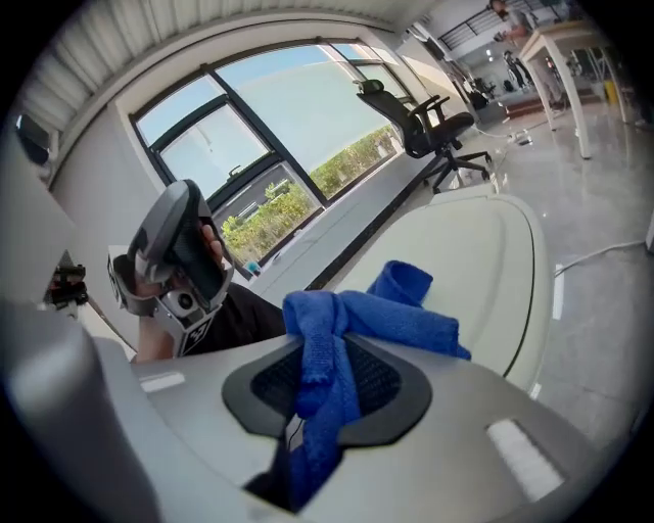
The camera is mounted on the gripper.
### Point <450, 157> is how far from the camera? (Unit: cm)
90.1 centimeters

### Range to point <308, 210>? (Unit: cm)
134.2 centimeters

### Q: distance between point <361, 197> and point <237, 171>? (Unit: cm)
104.7 centimeters

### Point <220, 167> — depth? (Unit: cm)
101.1 centimeters

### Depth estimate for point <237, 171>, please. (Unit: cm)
107.0 centimeters

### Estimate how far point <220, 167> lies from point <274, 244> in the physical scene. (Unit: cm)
81.6 centimeters

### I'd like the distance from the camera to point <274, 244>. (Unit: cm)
126.9 centimeters

